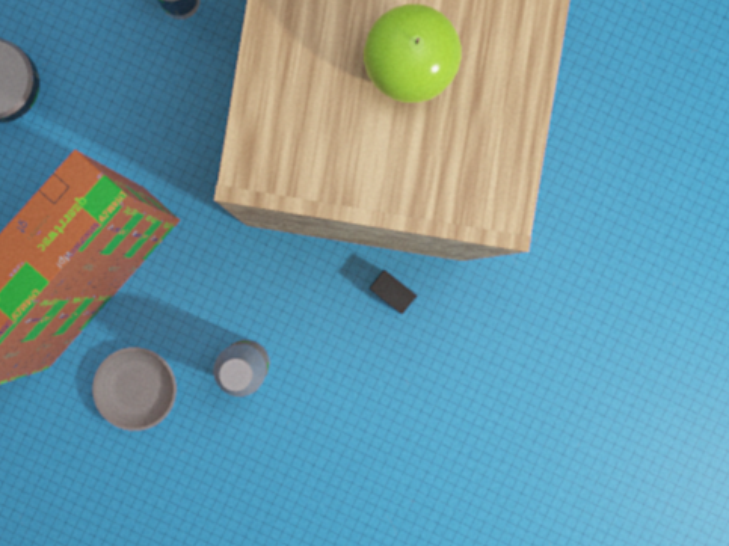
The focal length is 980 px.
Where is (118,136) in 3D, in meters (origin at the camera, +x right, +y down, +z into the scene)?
(-0.264, -0.147, 1.048)

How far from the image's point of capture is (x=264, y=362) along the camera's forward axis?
3.182 feet

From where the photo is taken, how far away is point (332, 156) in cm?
72.9

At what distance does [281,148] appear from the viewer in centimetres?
72.7

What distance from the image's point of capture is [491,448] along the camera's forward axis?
3.491ft

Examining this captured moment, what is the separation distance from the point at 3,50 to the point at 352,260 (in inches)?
16.69

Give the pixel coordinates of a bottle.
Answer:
(242,368)

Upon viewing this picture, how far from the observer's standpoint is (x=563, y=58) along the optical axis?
3.516 feet

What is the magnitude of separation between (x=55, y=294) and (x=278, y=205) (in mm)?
214

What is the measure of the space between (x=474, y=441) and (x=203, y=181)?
405mm

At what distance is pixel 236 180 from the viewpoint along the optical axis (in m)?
0.72

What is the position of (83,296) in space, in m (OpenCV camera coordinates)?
(-0.262, 0.022, 0.906)

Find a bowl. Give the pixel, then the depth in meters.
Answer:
[135, 388], 1.042 meters

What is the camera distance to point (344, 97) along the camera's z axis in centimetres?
72.9

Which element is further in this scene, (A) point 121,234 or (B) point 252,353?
(B) point 252,353

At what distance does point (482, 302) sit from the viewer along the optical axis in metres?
1.06

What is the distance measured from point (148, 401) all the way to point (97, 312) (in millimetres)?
110
